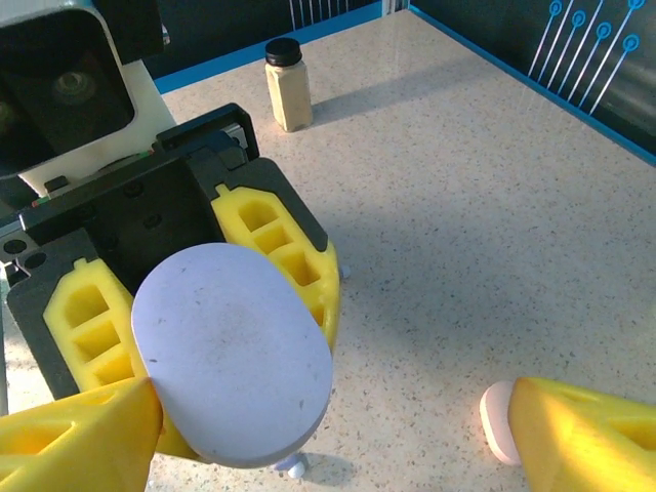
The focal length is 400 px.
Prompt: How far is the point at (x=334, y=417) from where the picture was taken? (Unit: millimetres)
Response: The depth is 327 mm.

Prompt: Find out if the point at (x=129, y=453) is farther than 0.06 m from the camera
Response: yes

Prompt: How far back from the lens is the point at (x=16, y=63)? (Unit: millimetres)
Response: About 83 mm from the camera.

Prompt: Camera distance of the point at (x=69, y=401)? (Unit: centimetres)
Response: 7.8 cm or so.

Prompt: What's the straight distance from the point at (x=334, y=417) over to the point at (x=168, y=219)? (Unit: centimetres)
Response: approx 24.2 cm

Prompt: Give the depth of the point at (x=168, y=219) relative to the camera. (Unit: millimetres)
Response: I'd say 146 mm.

